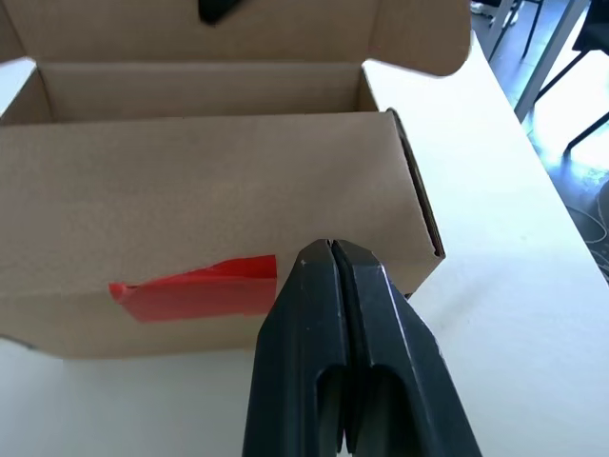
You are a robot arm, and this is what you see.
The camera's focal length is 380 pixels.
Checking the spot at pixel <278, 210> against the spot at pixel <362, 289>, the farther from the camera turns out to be the spot at pixel <278, 210>.
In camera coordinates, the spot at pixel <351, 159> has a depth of 133 millimetres.
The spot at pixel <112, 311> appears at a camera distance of 114 millimetres.
